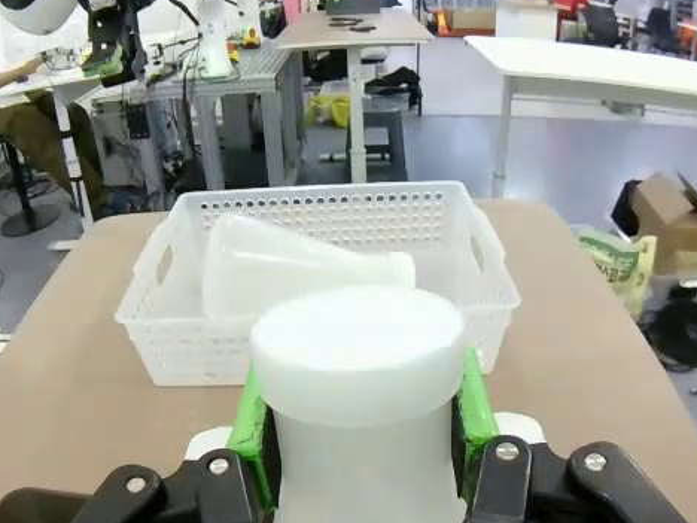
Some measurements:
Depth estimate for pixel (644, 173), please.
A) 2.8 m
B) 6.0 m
A
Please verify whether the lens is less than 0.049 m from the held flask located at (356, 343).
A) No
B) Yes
A
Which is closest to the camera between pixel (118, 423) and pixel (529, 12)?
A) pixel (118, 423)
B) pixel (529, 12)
A
